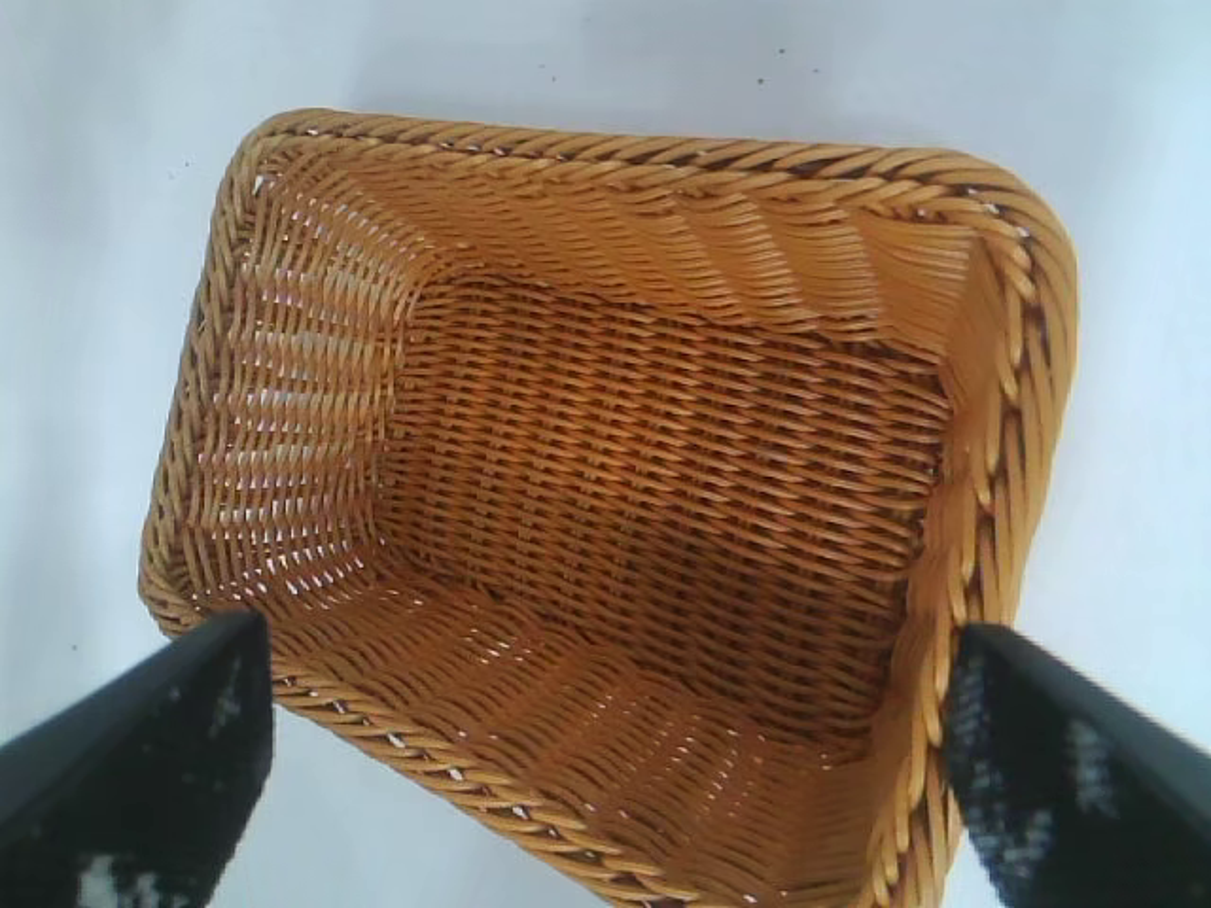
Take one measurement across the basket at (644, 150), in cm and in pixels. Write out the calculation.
Real size ≈ 18.2 cm
Opposite edges: (522, 846), (677, 138)
Apparent size = sqrt((677 - 522)^2 + (846 - 138)^2) = 725 px
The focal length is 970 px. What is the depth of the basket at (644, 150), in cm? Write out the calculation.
Depth = focal length * real size / apparent size = 970 * 18.2 / 725 = 24.4 cm
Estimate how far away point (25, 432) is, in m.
0.555
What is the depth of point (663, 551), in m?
0.328
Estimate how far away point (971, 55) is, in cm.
29.3
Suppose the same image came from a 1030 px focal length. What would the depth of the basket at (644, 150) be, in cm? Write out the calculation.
Depth = focal length * real size / apparent size = 1030 * 18.2 / 725 = 25.9 cm
